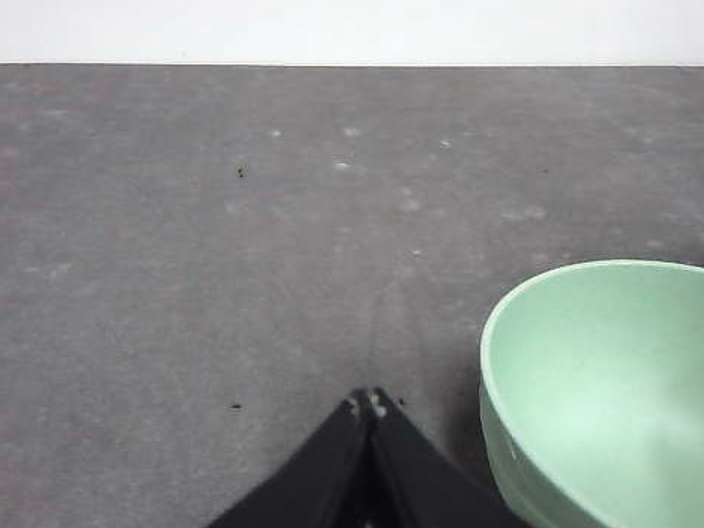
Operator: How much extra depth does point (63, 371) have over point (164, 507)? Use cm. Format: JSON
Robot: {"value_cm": 6.4}
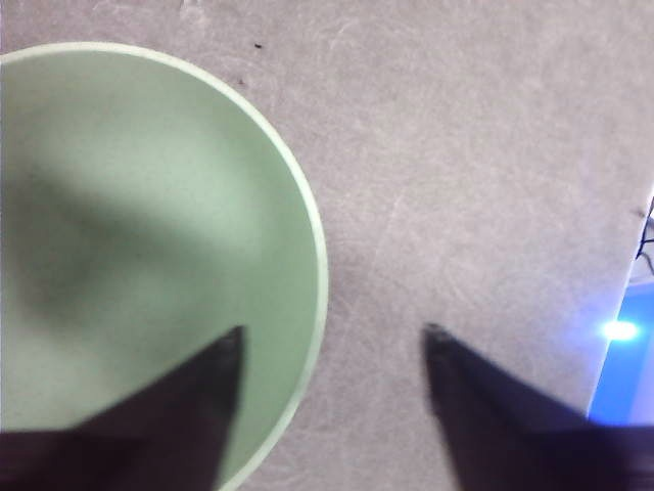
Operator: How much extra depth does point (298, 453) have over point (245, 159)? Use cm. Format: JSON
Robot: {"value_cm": 7.1}
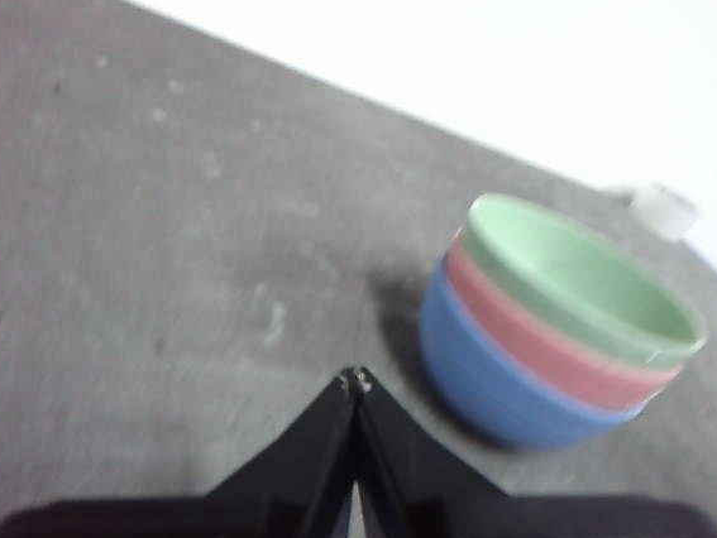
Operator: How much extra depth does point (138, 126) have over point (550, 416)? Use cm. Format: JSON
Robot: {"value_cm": 15.9}
